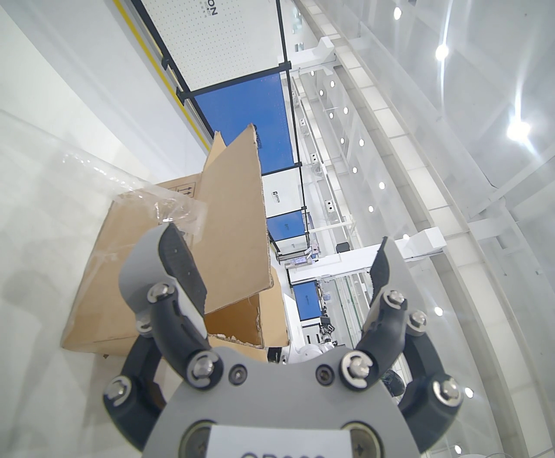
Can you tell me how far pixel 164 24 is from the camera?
1.536 m

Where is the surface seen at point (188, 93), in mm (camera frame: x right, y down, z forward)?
(-962, -1381, 2039)

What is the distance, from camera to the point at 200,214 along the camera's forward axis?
0.877ft

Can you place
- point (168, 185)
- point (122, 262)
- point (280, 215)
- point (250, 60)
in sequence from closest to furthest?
point (122, 262)
point (168, 185)
point (250, 60)
point (280, 215)

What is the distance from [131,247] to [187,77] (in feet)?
7.686

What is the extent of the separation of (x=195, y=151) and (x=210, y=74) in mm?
743

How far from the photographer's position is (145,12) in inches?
56.56

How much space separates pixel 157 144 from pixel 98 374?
5.773 feet

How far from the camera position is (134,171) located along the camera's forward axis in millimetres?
409

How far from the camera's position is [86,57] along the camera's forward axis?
1.038 m

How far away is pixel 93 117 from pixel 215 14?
1952 millimetres

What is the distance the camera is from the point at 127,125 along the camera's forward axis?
129.7 cm

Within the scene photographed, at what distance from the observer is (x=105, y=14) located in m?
1.185

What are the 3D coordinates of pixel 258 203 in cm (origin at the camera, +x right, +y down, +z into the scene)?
(-2.7, -2.8, 22.6)

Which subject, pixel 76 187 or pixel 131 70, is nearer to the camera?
pixel 76 187

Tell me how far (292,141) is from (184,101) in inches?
55.04

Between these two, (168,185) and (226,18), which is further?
(226,18)

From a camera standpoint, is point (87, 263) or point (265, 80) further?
point (265, 80)

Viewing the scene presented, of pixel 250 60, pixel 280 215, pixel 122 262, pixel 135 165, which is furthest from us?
pixel 280 215

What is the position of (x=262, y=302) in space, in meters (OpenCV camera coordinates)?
(-0.051, 0.187, 0.526)

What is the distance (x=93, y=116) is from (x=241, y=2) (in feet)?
6.438

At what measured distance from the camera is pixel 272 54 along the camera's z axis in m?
1.877

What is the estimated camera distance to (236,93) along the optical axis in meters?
2.134
